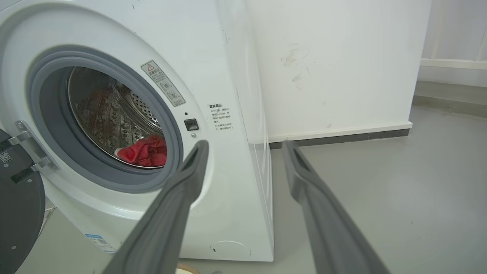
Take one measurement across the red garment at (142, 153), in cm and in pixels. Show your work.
Real size ≈ 8.4 cm
Edge pixels: (142, 139), (142, 166)
Size in the image = 166 − 139 = 27 px
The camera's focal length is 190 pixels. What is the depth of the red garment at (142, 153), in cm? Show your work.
Depth = focal length × real size / size in the image = 190 × 8.4 / 27 = 59.1 cm
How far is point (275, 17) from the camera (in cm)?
71.8
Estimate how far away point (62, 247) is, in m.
0.759
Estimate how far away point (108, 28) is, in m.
0.273
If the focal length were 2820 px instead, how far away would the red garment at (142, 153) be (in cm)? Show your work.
Depth = focal length × real size / size in the image = 2820 × 8.4 / 27 = 877.3 cm
